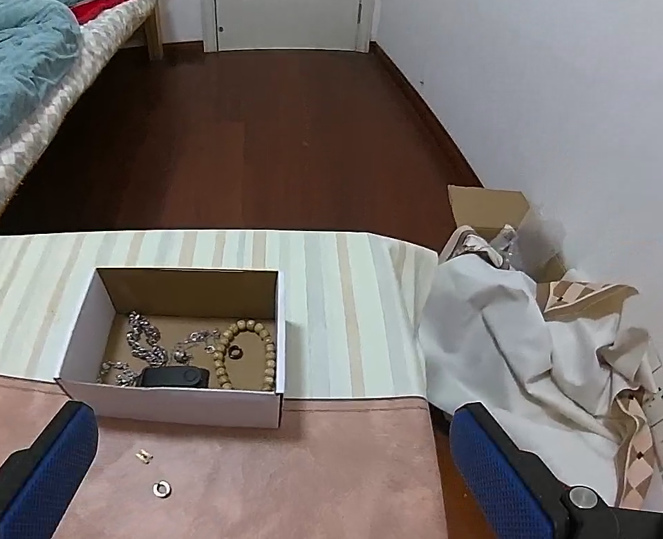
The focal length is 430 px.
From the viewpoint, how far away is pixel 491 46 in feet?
3.64

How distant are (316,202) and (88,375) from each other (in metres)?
1.00

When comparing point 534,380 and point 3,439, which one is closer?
point 3,439

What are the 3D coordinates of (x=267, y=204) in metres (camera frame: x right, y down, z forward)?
(-0.185, -0.192, 1.236)

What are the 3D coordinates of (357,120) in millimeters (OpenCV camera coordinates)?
(115, -605, 1662)

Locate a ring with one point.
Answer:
(160, 486)

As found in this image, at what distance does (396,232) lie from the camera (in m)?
1.22

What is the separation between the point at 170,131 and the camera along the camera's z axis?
1.49m

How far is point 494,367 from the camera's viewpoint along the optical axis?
28.91 inches

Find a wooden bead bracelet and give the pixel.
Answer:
(263, 360)

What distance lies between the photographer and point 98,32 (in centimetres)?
106.6

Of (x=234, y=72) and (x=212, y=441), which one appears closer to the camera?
(x=212, y=441)

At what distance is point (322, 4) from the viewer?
2033mm

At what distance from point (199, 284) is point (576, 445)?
0.66 m

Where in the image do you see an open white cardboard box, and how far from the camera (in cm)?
[173, 407], 30.6 cm

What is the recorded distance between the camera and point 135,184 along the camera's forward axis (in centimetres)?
124.4

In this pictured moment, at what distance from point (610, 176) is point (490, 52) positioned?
0.61 metres

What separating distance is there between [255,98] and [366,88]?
0.55 m

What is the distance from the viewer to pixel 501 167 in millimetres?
1170

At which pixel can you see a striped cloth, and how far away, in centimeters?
(346,291), 46.2 centimeters

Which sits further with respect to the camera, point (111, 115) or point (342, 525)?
point (111, 115)
